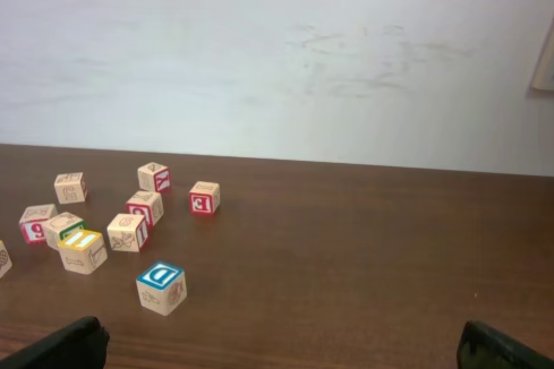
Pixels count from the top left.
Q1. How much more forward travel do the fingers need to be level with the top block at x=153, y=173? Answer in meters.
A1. 0.393

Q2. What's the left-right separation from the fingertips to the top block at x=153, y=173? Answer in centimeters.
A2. 17.3 to the left

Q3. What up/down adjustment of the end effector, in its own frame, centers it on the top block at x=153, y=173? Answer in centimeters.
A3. 9.9 down

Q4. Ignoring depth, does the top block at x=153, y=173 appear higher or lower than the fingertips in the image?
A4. higher

